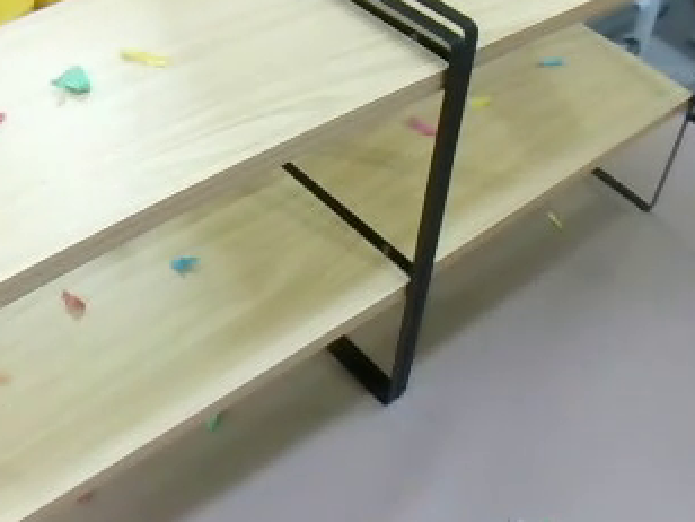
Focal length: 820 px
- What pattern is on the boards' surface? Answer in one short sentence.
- The boards have a light wood grain pattern.
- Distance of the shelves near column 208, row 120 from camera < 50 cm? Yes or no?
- yes
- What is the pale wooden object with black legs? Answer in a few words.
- A two-tier shelf unit
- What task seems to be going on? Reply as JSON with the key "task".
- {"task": "cleaning colourful scraps off the shelves"}
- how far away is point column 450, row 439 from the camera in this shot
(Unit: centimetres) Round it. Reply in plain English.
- About 68 cm from the camera.
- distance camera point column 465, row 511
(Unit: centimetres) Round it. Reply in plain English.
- Somewhere near 63 cm.
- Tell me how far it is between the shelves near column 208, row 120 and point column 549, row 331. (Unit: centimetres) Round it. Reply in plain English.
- Around 47 cm, point to point.
